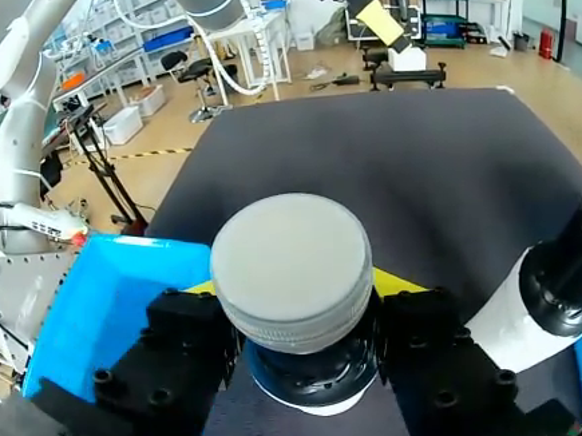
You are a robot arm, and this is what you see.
Input: From where this photo was taken, how far away is the point at (419, 280)?
Output: 9.9 inches
Input: From the camera, how far is the point at (483, 111)?
Output: 16.3 inches
Input: Which is closest to the camera between the point at (411, 51) and the point at (510, 99)?
Output: the point at (510, 99)
Input: From where the camera is, is the point at (118, 272) the more distant one compared to the point at (161, 213)?
Output: nope
Input: distance the point at (419, 280) and the point at (510, 99)
Output: 19.1 inches
Input: Estimate, in the real 3D scene, the distance from the point at (483, 111) to the point at (377, 195).
Output: 12.2 inches
Input: The point at (377, 195): more than 6 inches from the lens or not?
Output: yep
